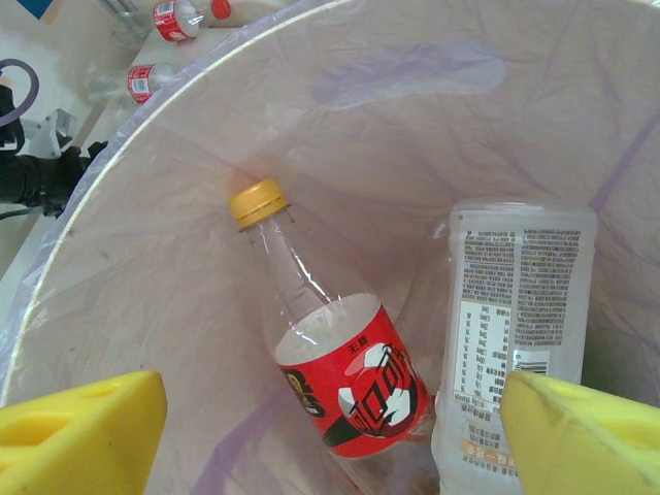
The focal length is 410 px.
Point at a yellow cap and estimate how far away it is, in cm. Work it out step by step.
Location: (262, 200)
Opposite edges: (233, 215), (281, 190)
Apparent size = √((281 − 233)² + (215 − 190)²) = 54 px
Physical size ≈ 2.9 cm
Depth = focal length × physical size ÷ apparent size = 410 × 2.9 ÷ 54 = 22.0 cm
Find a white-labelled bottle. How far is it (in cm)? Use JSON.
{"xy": [521, 255], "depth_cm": 18.2}
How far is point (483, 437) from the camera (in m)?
0.184
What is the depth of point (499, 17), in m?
0.142
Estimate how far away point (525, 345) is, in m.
0.181
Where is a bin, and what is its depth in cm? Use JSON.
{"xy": [388, 110], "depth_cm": 21.6}
